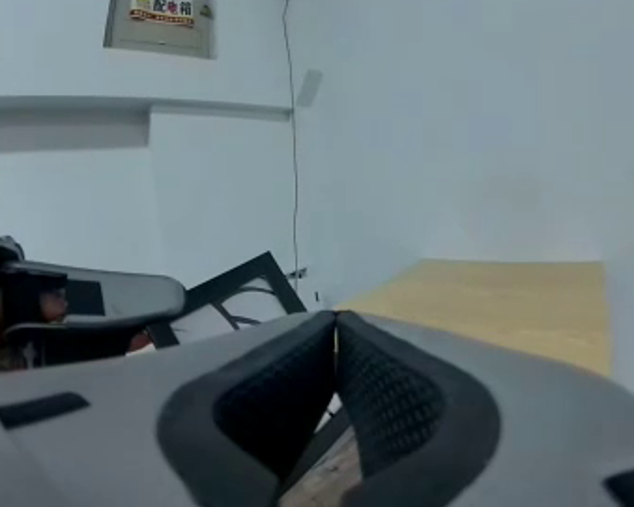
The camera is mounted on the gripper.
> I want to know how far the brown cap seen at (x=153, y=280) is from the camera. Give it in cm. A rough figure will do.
not visible
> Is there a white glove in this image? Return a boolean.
false
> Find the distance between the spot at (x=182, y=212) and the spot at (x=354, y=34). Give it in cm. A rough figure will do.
106
